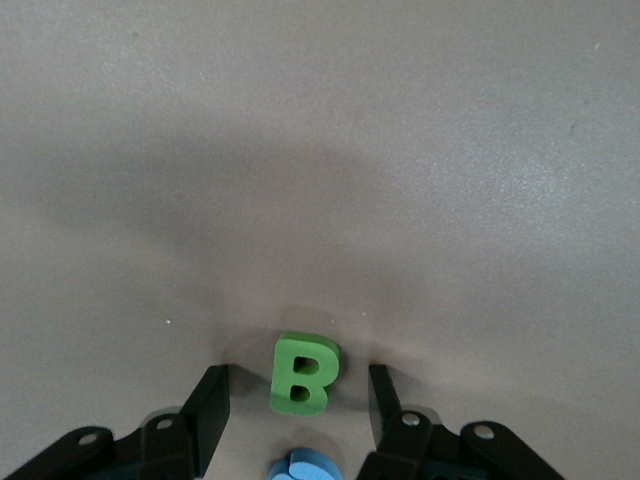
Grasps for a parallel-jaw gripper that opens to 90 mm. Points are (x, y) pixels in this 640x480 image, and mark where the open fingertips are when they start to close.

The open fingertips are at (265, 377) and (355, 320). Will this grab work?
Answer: No

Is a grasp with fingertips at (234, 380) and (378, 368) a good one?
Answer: Yes

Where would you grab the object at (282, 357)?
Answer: [[247, 361], [364, 380]]

